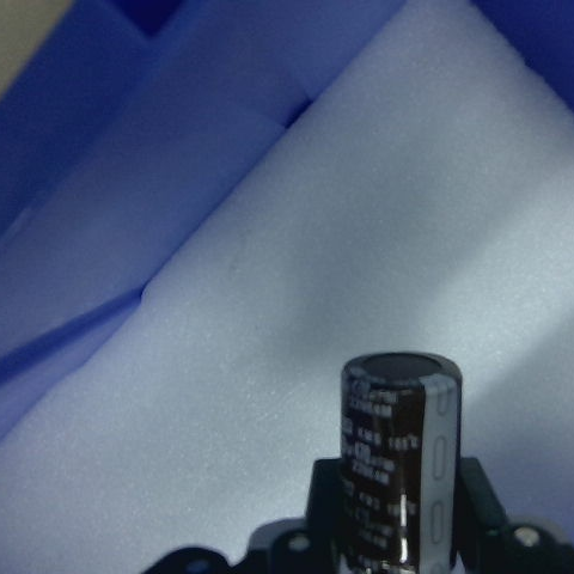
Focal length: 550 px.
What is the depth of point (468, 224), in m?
0.207
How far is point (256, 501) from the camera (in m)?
0.230
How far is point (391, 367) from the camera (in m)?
0.138
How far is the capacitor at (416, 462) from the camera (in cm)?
13.3
